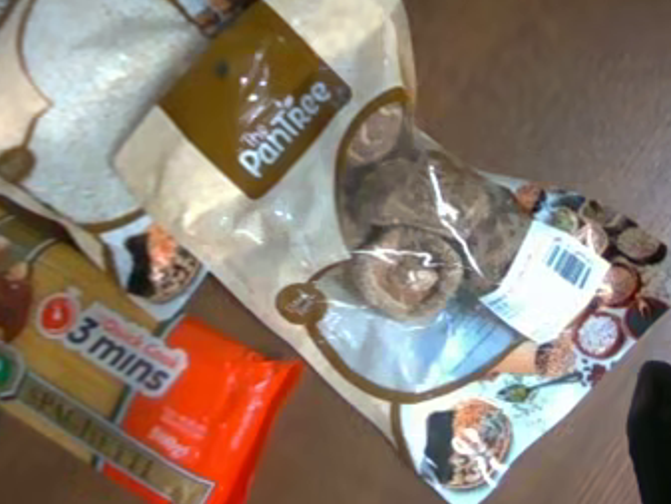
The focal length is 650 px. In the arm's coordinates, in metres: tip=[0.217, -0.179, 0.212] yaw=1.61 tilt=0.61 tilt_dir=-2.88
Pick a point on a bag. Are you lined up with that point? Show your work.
Bag: at (452, 283)
Spot straight below the gripper: (384, 304)
Error right in the image ~ 0.030 m
Error up in the image ~ 0.010 m
Image right, in the arm's axes = (cos(yaw), sin(yaw)) = (cos(1.61), sin(1.61)) = (-0.039, 0.999)
Image up, in the arm's axes = (-sin(yaw), cos(yaw)) = (-0.999, -0.039)
Move = error right * image right + error up * image up = 0.030 * (-0.039, 0.999) + 0.010 * (-0.999, -0.039) = (-0.011, 0.030) m
Goal = tip + move = (0.217, -0.179) + (-0.011, 0.030) = (0.206, -0.149) m
Length of the move = sqrt((-0.011)**2 + 0.030**2) = 0.032 m
Lined up (within 0.02 m)? 0.032 >= 0.02, so no
